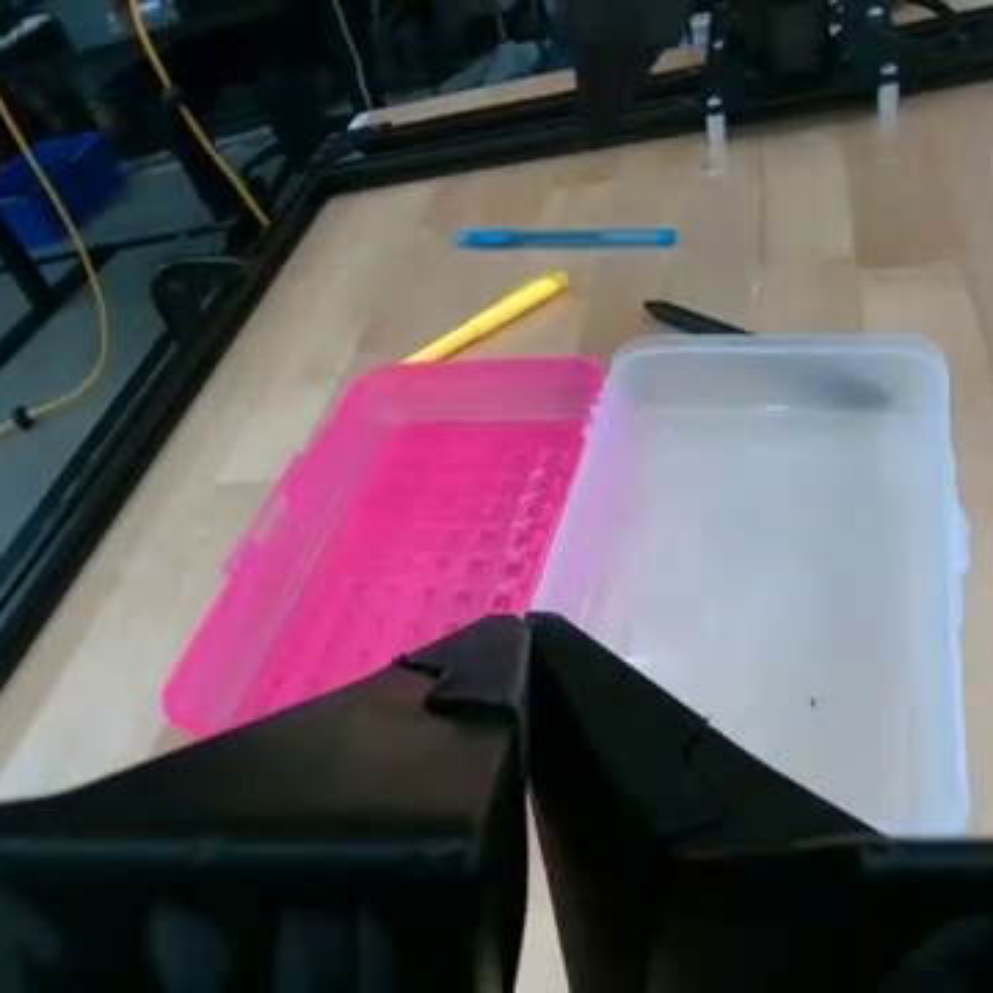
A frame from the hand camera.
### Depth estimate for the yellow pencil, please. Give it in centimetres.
51.6 centimeters

